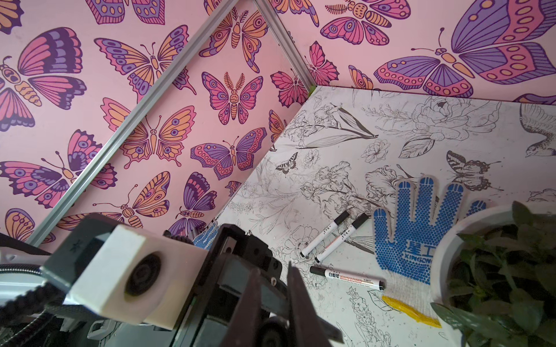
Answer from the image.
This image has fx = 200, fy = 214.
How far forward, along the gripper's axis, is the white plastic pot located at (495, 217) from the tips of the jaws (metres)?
0.086
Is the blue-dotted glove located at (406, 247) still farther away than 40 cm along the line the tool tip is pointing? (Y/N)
N
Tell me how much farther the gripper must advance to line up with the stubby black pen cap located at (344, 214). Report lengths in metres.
0.274
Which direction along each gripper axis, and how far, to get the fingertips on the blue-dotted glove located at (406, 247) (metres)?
0.231 right, 0.175 down, 0.177 forward
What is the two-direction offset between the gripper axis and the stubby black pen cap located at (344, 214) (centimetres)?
16.0 right, 18.8 down
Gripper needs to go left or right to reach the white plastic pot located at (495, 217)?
right
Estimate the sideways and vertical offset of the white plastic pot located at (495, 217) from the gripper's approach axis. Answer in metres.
0.218 right, 0.038 down
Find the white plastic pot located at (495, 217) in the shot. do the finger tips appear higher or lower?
lower
